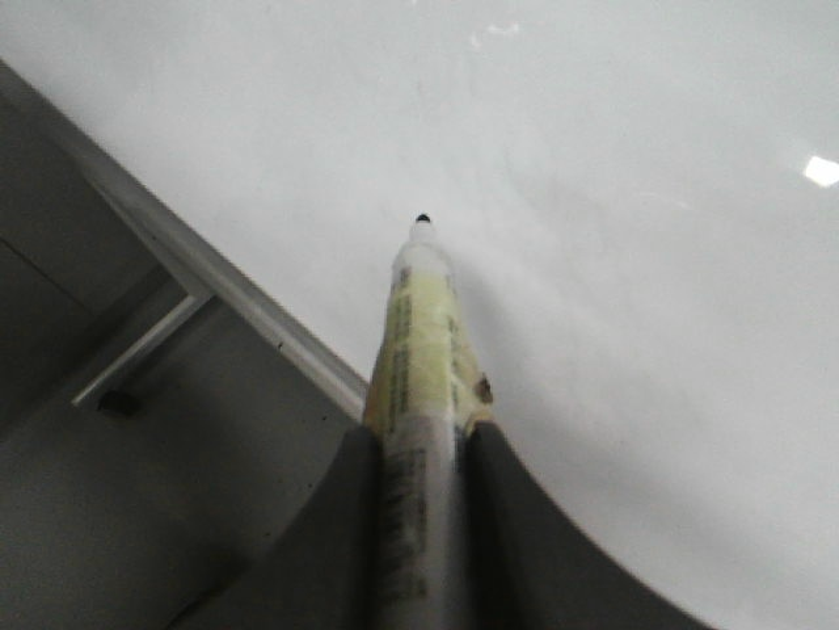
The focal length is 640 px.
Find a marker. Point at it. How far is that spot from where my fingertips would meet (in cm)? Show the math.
Where the fingertips would meet: pixel (428, 476), depth ≈ 11.7 cm
Marker: pixel (429, 394), depth ≈ 11.5 cm
Forward = object depth - fingertip depth = 11.5 - 11.7 = -0.2 cm
Right of the fingertips ≈ 0.0 cm
Down from the fingertips ≈ -1.5 cm
Total distance = √(forward² + right² + down²) = √((-0.2)² + 0.0² + (-1.5)²) = 1.5 cm
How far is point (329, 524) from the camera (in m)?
0.082
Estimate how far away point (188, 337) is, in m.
1.265
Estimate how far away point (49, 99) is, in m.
0.380
